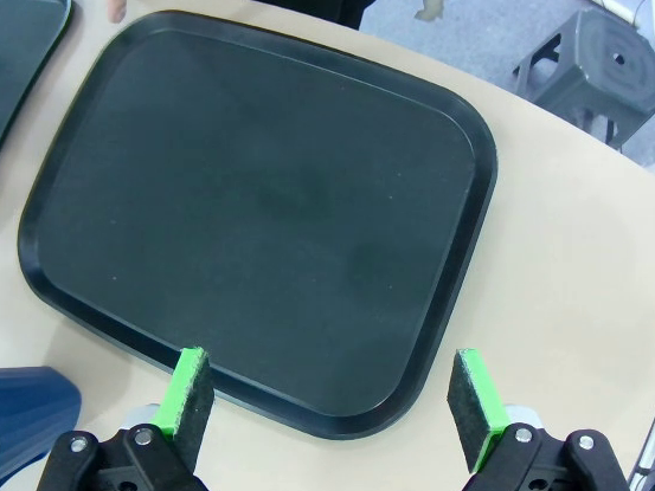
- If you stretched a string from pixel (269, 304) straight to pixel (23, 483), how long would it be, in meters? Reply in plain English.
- The estimated distance from pixel (23, 483) to pixel (269, 304) is 0.309 m.
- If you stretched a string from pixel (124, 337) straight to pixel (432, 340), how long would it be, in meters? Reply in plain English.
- The estimated distance from pixel (432, 340) to pixel (124, 337) is 0.221 m.
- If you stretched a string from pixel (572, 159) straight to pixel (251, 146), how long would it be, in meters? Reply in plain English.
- The estimated distance from pixel (251, 146) to pixel (572, 159) is 0.259 m.
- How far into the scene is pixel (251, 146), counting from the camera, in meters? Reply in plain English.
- The distance from the camera to pixel (251, 146) is 0.313 m.
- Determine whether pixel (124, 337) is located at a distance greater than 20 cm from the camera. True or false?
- true
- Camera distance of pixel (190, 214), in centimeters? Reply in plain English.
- The depth of pixel (190, 214) is 30.7 cm.
